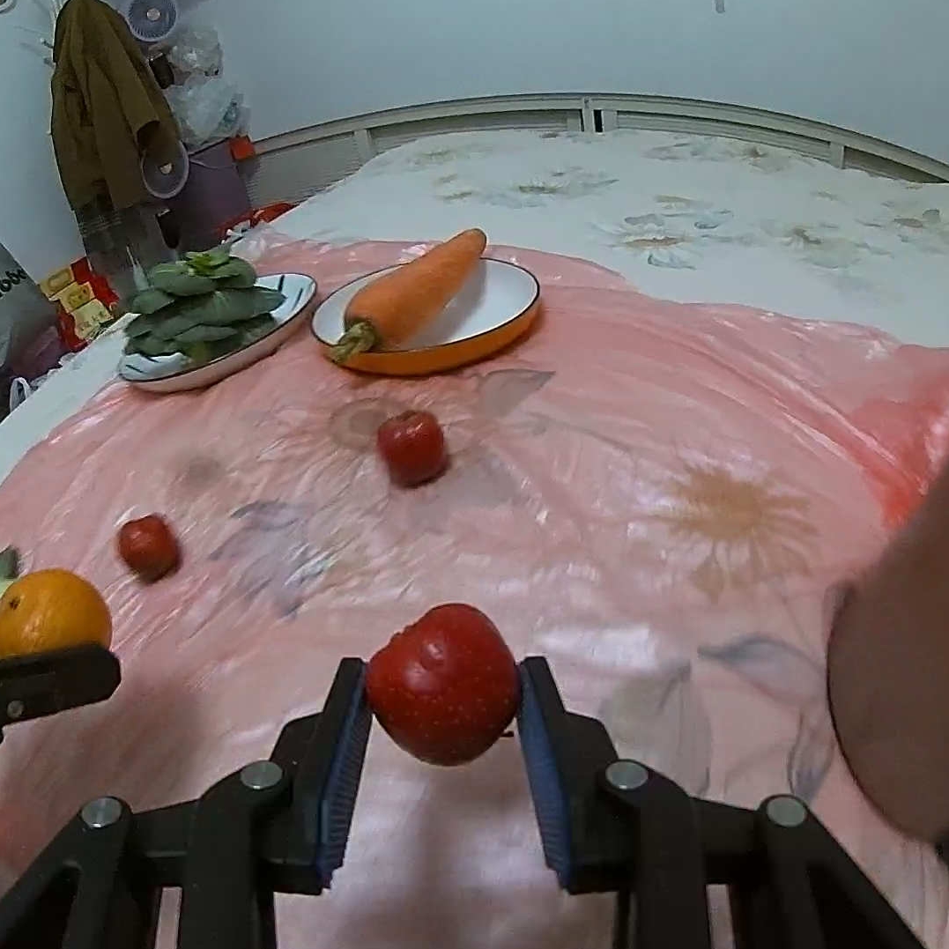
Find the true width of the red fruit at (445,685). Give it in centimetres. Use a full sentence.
From the image, the width of the red fruit at (445,685) is estimated at 3 cm.
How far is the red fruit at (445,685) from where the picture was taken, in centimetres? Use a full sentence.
The range from the camera to the red fruit at (445,685) is 10 cm.
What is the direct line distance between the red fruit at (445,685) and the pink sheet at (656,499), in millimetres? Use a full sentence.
The straight-line distance between the red fruit at (445,685) and the pink sheet at (656,499) is 172 mm.
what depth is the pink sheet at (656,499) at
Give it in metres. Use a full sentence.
From where the picture was taken, the pink sheet at (656,499) is about 0.23 m away.
